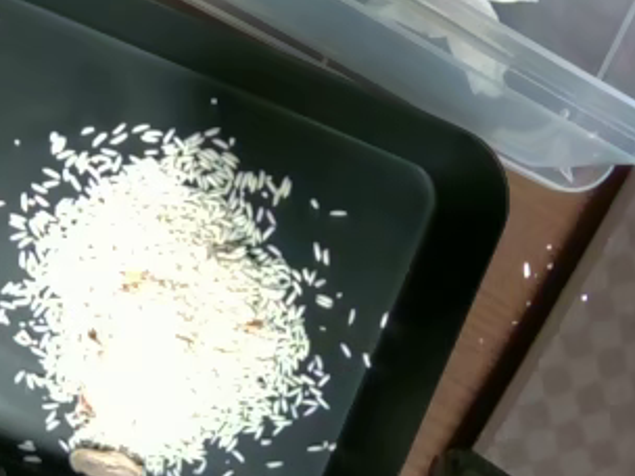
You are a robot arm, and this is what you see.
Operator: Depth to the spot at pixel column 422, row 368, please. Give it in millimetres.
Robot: approximately 253 millimetres
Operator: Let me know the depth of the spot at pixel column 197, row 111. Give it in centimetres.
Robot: approximately 25.5 centimetres
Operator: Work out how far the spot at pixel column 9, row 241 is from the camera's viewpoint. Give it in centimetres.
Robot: approximately 24.2 centimetres
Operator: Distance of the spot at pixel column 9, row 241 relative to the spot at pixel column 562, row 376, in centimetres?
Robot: approximately 22.9 centimetres
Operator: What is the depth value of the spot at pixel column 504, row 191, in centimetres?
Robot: approximately 24.1 centimetres
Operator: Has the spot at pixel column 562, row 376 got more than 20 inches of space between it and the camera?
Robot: nope
